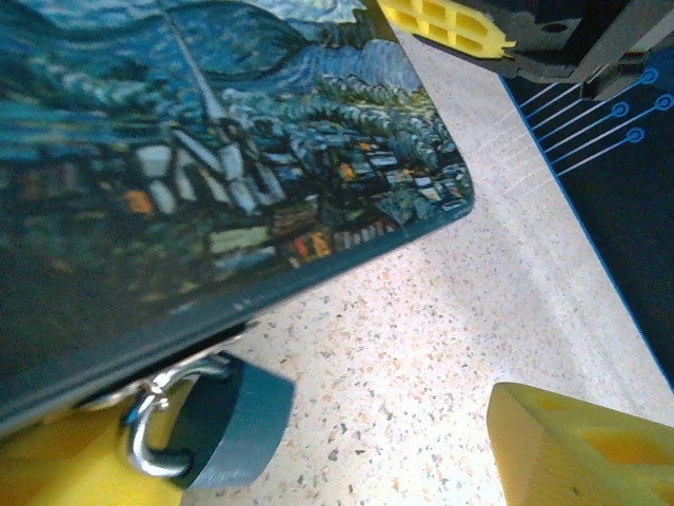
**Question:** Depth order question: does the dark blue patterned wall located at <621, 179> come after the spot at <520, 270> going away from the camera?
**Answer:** Yes

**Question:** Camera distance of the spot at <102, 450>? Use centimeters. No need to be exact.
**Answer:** About 6 centimeters

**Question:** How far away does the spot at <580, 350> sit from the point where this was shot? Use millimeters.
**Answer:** About 322 millimeters

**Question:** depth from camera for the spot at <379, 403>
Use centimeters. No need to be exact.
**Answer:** About 16 centimeters

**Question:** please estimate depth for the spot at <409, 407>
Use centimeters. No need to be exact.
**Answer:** About 16 centimeters

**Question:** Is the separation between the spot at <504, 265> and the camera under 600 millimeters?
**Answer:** Yes

